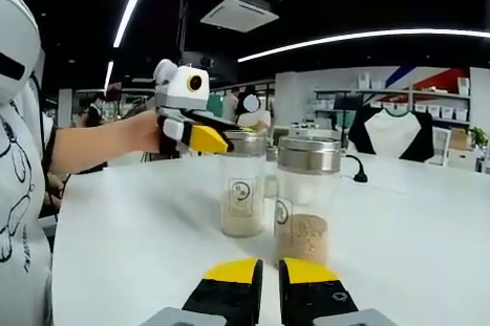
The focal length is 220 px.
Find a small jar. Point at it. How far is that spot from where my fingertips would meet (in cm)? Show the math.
Where the fingertips would meet: pixel (290, 248), depth: about 12.8 cm
Small jar: pixel (309, 161), depth: about 16.6 cm
Ahead = object depth - fingertip depth = 16.6 - 12.8 = 3.8 cm
Right of the fingertips: about 1.7 cm
Down from the fingertips: about -5.2 cm
Distance = sqrt(ahead^2 + right^2 + down^2) = sqrt(3.8^2 + 1.7^2 + (-5.2)^2) = 6.7 cm
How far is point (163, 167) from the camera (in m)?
0.577
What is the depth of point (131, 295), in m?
0.128
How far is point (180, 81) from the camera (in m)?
0.279
